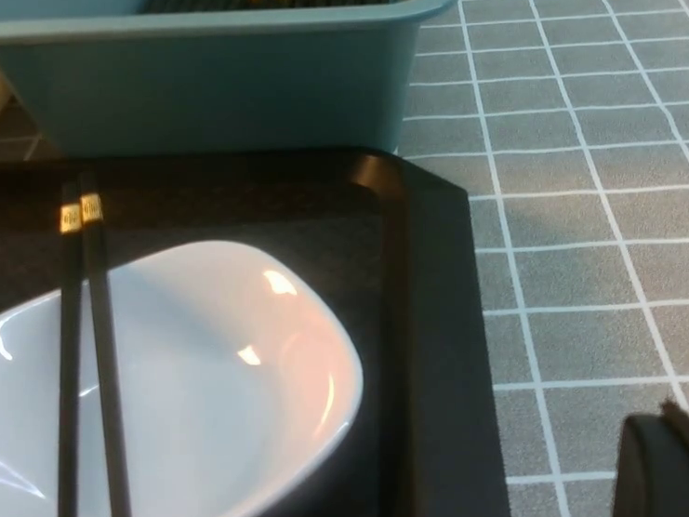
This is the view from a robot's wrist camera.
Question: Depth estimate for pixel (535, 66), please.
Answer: approximately 49.1 centimetres

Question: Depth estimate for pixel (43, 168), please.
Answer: approximately 42.6 centimetres

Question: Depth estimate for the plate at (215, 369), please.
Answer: approximately 30.7 centimetres

